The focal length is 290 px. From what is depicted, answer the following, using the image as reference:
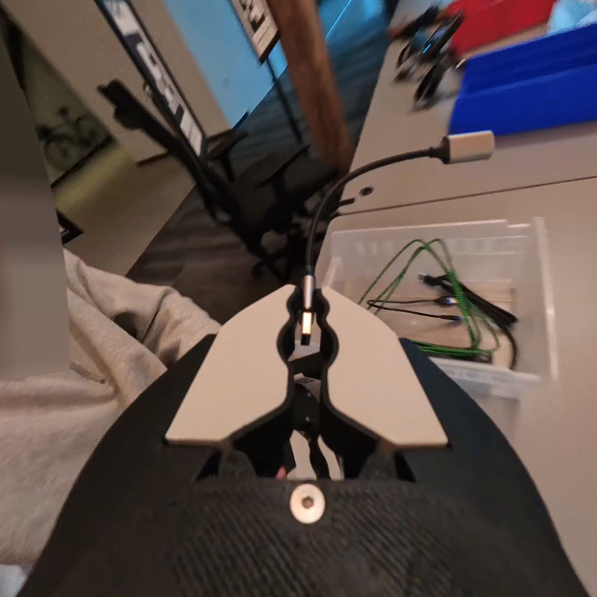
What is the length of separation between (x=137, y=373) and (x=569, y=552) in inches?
20.20

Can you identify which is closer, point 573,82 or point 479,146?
point 479,146

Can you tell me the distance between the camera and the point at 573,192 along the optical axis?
0.463 metres

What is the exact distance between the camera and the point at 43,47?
12.103ft

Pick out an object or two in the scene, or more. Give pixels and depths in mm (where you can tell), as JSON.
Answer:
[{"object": "silver block connector", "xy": [470, 147], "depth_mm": 114}, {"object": "grey worktop", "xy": [577, 444], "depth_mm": 281}, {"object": "clear plastic tray", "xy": [522, 237]}, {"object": "thin black short cable", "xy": [308, 311]}]

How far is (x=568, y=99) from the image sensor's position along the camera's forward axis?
0.543 metres

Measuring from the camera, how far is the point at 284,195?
1.114 meters

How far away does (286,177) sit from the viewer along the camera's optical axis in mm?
1261

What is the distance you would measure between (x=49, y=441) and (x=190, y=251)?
2234mm

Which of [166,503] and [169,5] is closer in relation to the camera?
[166,503]

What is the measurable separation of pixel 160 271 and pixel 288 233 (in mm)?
1437

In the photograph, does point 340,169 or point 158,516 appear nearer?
point 158,516

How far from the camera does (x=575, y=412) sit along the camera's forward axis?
0.297 m

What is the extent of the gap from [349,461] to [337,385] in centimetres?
1.9

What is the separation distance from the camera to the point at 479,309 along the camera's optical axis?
39.6 centimetres

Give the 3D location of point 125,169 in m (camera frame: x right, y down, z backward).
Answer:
(-2.926, -2.186, -5.055)

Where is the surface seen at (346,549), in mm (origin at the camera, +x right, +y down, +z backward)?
(8, 40, -44)

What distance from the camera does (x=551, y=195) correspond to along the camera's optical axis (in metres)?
0.478
